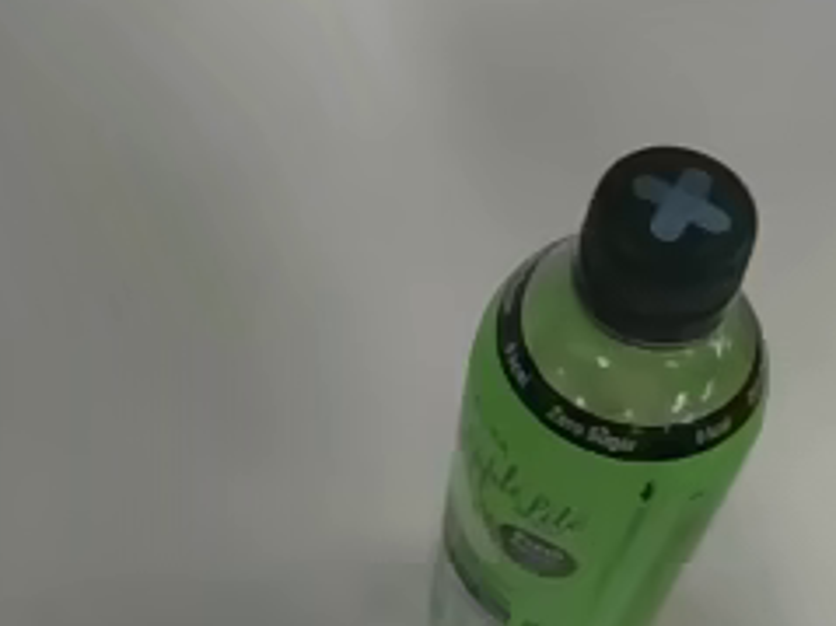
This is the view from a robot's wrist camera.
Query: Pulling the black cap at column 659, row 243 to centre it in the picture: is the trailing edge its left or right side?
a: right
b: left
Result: a
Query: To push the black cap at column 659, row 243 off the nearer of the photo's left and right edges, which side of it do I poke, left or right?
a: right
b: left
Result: b
